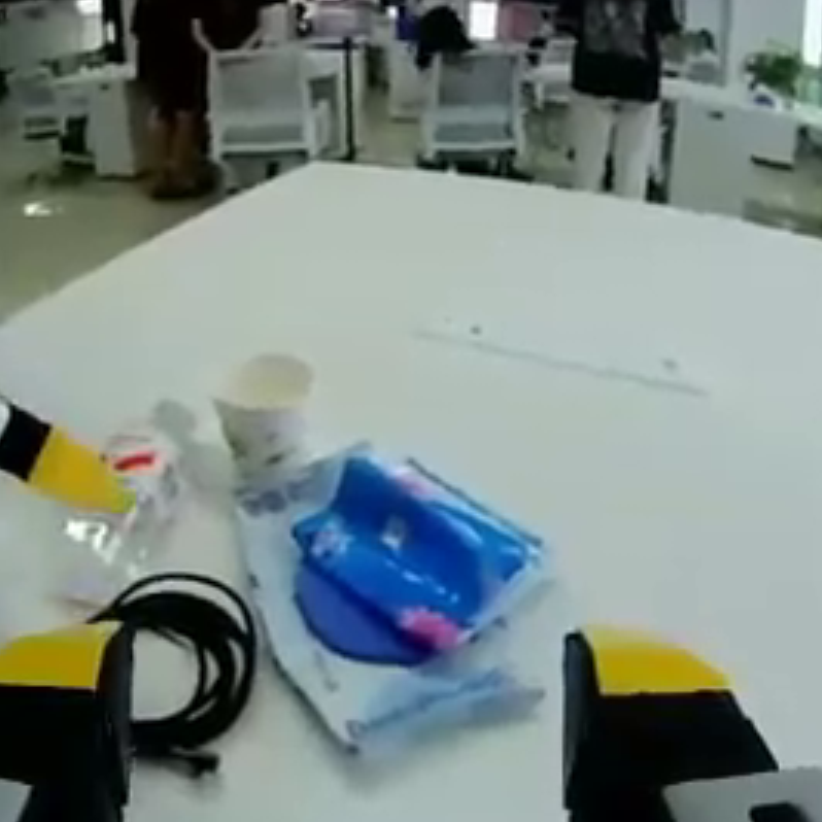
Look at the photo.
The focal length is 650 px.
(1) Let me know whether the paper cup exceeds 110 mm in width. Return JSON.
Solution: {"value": false}
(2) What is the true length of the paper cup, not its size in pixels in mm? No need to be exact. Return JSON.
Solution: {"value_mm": 85}
